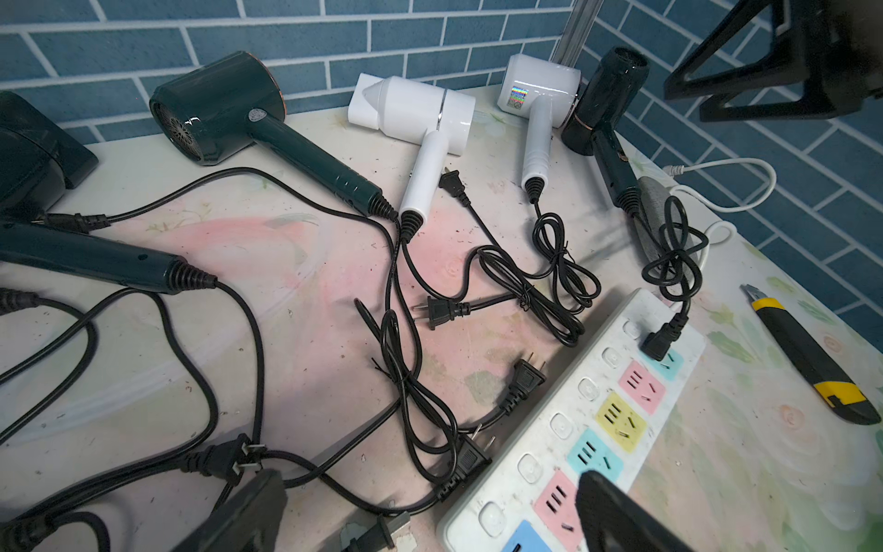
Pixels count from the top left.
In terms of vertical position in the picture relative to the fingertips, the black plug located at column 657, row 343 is further up.
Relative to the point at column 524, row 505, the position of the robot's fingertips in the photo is higher.
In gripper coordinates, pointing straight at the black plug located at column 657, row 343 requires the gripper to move down.
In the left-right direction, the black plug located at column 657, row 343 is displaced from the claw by 8 inches right.
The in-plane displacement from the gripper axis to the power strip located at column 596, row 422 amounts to 5 inches right and 4 inches down.
